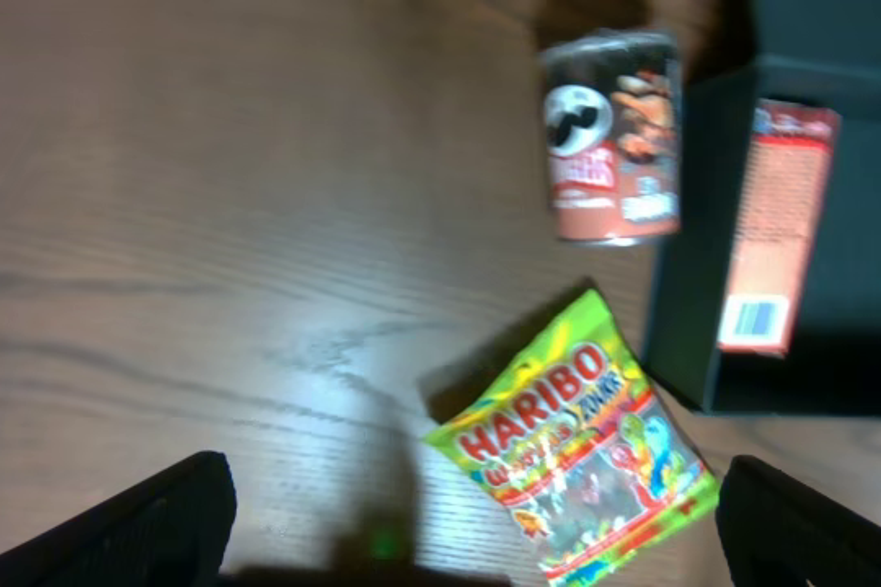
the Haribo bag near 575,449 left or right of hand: right
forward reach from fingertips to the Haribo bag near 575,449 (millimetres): 191
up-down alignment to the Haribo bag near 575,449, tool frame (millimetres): down 167
